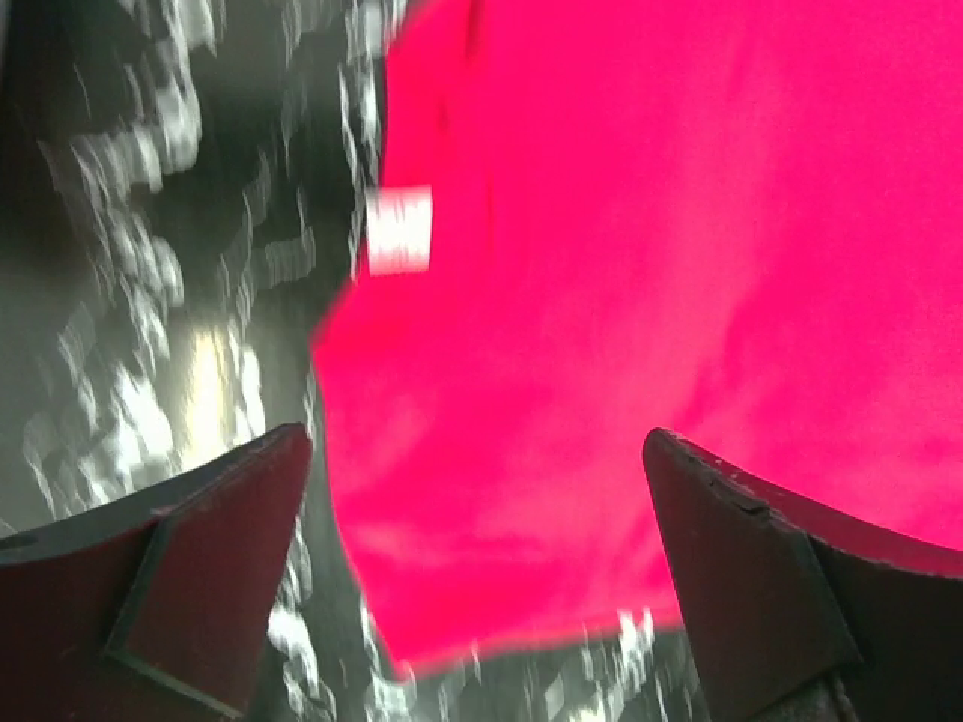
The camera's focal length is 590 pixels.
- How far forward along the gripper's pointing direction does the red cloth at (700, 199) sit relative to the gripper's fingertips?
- Approx. 0.216 meters.
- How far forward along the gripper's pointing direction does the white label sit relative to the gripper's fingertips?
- Approx. 0.178 meters.
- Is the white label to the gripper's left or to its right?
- For the white label, it's left.
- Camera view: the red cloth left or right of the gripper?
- For the red cloth, it's right.
